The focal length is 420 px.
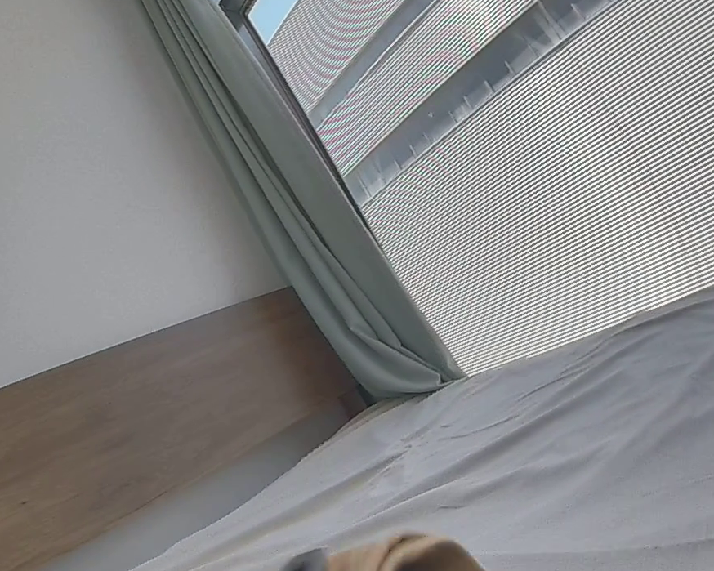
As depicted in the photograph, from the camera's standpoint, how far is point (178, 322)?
44.22 inches

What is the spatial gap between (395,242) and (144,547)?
1.032m

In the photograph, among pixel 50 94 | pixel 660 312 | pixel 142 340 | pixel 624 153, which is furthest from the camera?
pixel 50 94

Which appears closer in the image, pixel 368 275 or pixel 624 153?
pixel 624 153

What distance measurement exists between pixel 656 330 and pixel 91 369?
3.876 ft

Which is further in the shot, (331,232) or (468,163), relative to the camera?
(331,232)

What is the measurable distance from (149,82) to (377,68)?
34.57 inches

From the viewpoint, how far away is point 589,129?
86.7 cm

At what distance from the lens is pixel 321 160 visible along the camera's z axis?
122.3cm

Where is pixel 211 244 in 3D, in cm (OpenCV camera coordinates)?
(-45.6, -13.4, 130.3)

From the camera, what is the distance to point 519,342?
1054mm

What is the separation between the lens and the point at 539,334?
3.334ft

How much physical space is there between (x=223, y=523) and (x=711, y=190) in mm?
1219

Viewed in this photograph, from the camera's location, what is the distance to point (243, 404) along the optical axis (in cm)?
109.0

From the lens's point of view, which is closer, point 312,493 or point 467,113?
point 312,493

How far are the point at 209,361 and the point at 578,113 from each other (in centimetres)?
109.8

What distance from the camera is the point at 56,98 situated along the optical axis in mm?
1171

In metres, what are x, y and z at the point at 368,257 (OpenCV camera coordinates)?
(0.030, -0.078, 1.185)

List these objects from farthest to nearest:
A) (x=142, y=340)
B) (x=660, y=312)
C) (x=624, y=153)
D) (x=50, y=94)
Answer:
(x=50, y=94), (x=142, y=340), (x=624, y=153), (x=660, y=312)

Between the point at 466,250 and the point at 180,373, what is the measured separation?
812 millimetres

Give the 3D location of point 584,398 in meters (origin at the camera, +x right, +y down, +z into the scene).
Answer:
(0.315, 0.149, 0.530)

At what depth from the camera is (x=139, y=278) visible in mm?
1108

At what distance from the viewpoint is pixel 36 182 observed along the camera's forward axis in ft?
3.377
